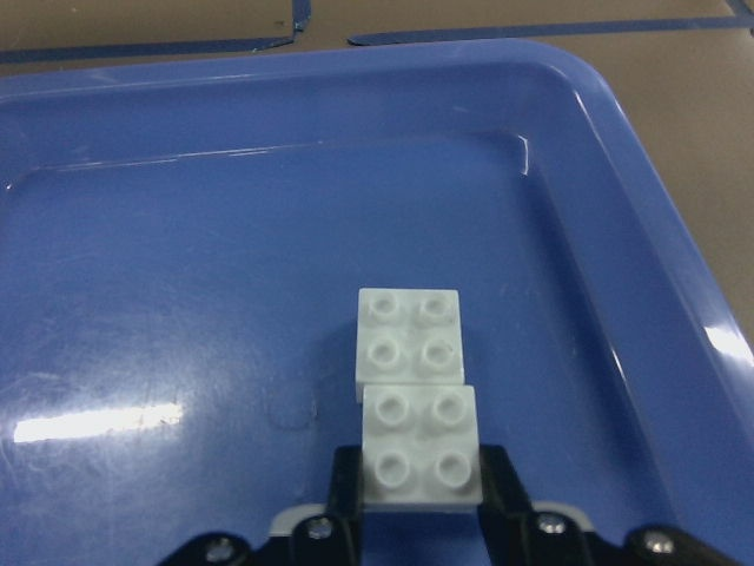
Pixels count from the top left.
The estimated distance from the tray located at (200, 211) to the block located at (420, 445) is 12.9 cm.
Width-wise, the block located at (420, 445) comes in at 3.0 cm.
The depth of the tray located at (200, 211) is 21.7 cm.
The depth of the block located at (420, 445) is 14.7 cm.
